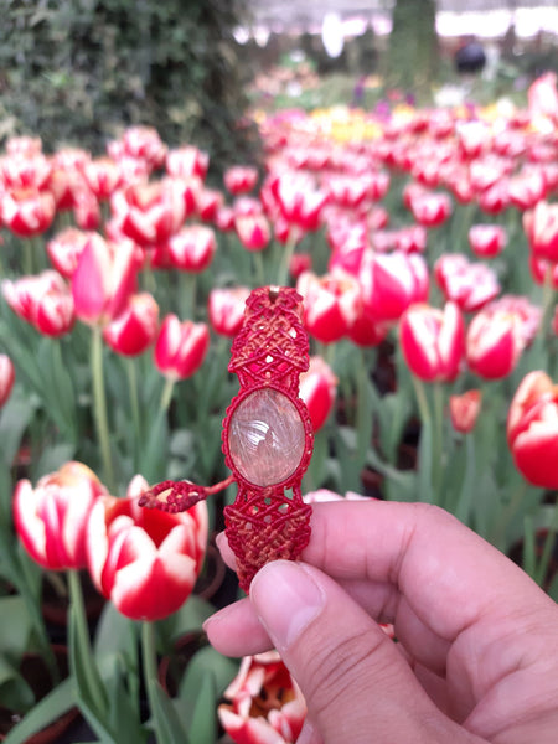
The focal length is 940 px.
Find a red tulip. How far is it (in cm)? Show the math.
Location: (145, 553)
Edges: (113, 496), (175, 610)
Apparent size = √((175 - 113)² + (610 - 496)²) = 130 px
Real size ≈ 6.3 cm
Depth = focal length × real size / apparent size = 940 × 6.3 / 130 = 45.6 cm
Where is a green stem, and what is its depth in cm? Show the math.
Location: (101, 407)
Edges: (93, 326), (112, 492)
Apparent size = √((112 - 93)² + (492 - 326)²) = 167 px
Real size ≈ 12.0 cm
Depth = focal length × real size / apparent size = 940 × 12.0 / 167 = 67.5 cm
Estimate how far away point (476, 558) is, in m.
0.431
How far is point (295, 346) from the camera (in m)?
0.390
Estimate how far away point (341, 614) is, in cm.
40.4
